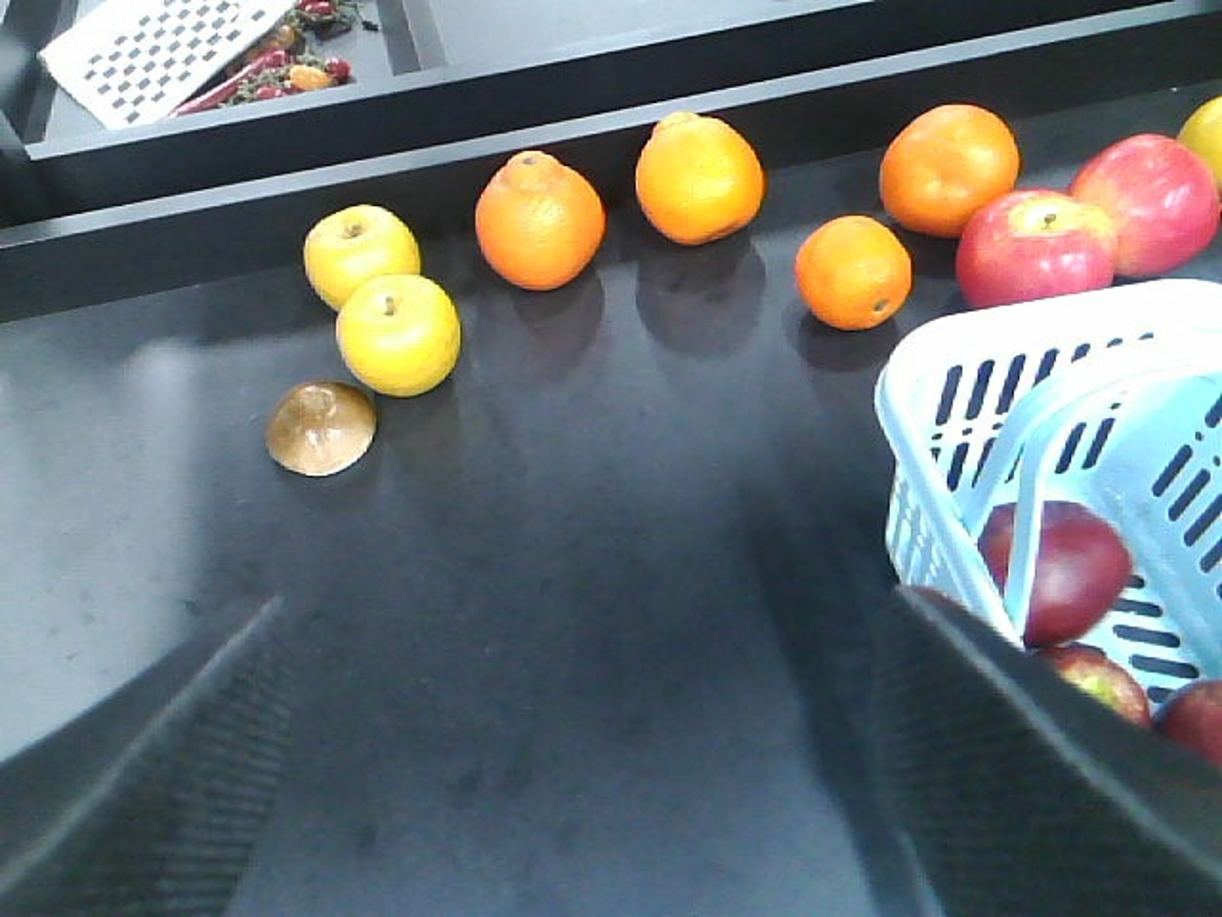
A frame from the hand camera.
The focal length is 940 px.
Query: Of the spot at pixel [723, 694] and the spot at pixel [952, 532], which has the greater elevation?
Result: The spot at pixel [952, 532]
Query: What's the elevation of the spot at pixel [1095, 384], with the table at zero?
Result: 24.1 centimetres
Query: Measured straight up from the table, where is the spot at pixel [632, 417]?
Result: 0.0 centimetres
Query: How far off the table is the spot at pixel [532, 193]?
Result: 8.2 centimetres
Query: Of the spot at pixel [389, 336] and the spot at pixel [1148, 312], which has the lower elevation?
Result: The spot at pixel [389, 336]
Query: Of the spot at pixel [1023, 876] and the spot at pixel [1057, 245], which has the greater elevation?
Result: The spot at pixel [1023, 876]
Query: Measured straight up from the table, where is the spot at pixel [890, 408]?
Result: 15.3 centimetres
